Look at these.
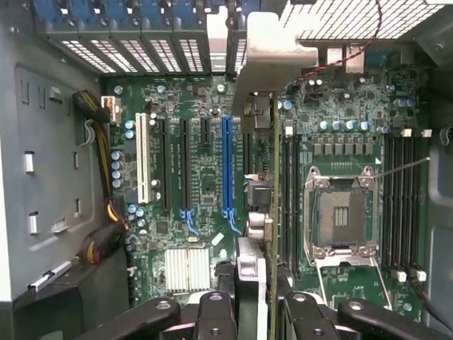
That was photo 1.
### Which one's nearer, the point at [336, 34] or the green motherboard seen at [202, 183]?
the point at [336, 34]

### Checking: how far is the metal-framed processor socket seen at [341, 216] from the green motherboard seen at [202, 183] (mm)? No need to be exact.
146 mm

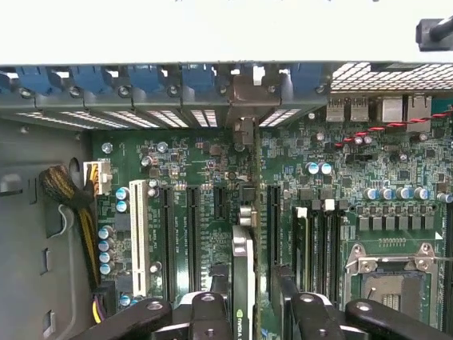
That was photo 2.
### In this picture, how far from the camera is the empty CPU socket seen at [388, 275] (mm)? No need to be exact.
244 mm

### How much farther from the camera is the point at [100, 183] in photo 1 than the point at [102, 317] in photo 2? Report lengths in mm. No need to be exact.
93 mm

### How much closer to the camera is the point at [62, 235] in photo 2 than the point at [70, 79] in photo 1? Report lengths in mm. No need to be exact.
45 mm

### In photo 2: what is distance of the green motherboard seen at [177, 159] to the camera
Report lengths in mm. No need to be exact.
242 mm

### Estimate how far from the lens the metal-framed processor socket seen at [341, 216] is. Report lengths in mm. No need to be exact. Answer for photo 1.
317 mm

